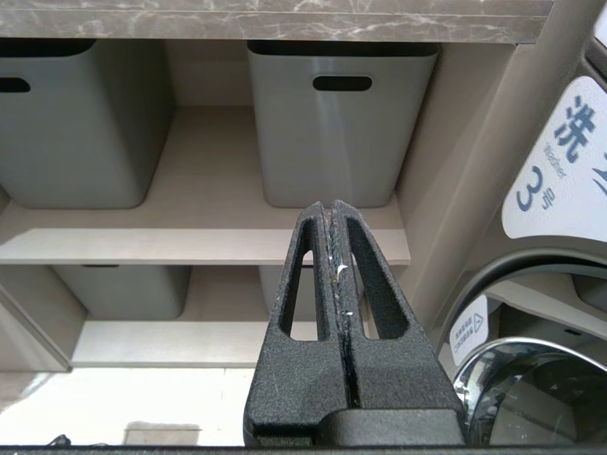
Query: Say the depth of point (564, 143).
Options: 3cm | 7cm | 30cm | 14cm
Result: 30cm
Query: Taking point (440, 72) as the closer one, how much farther is point (274, 251)?
Options: 31cm | 63cm | 15cm | 129cm
Result: 15cm
Query: From this vantage point, how far off is point (446, 127)?
Options: 51cm | 76cm | 34cm | 112cm
Result: 51cm
